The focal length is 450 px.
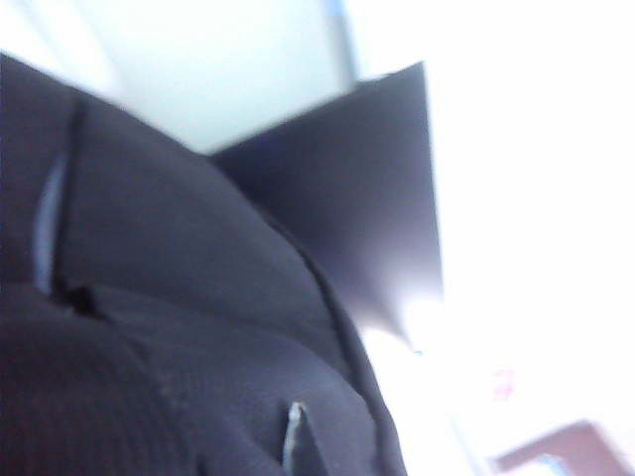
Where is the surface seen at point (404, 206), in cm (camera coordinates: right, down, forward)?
(9.9, -4.1, 57.0)

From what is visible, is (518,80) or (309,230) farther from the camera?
(518,80)

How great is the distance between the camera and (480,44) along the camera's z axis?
1.994 feet

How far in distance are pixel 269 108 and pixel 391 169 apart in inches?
8.01

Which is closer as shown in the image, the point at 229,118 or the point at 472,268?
the point at 229,118

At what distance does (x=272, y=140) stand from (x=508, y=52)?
0.393 metres

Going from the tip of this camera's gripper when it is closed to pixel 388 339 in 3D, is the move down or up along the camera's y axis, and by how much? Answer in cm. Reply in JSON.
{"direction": "down", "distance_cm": 13.6}

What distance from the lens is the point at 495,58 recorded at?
630mm

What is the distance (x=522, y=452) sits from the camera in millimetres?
1686

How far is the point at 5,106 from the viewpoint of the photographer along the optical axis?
0.570ft

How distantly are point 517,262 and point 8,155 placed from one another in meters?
0.985

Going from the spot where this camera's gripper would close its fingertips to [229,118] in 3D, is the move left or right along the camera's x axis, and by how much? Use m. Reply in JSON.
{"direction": "left", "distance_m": 0.120}

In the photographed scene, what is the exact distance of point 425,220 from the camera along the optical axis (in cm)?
60.0

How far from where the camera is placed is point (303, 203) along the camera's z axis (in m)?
0.514

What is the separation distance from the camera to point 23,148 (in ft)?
0.560

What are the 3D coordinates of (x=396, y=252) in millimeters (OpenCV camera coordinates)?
(98, 18, 626)

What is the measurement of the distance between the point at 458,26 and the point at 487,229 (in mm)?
421

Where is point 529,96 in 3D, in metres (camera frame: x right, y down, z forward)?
(0.313, -0.220, 0.697)

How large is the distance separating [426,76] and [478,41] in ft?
0.679

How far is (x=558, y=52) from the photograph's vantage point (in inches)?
25.94

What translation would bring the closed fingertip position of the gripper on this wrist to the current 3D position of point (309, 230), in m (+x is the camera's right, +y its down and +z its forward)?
(-0.011, -0.049, 0.450)

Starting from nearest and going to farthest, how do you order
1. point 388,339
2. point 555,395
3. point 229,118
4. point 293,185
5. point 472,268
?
1. point 293,185
2. point 229,118
3. point 388,339
4. point 472,268
5. point 555,395

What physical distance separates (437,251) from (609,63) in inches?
16.16

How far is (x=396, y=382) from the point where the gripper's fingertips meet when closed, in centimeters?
94.1

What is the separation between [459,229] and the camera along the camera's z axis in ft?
2.808

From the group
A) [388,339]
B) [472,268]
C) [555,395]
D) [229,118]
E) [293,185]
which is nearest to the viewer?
[293,185]

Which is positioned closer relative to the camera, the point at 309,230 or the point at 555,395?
the point at 309,230
